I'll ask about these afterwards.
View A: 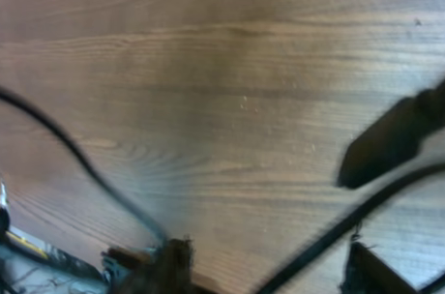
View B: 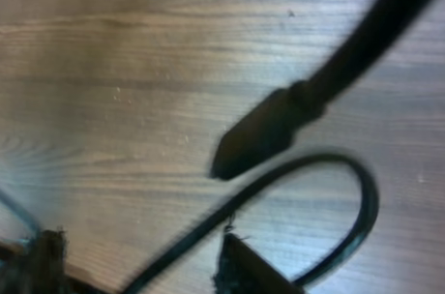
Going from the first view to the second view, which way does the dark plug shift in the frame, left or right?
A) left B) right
A
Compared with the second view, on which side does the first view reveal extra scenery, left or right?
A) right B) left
B
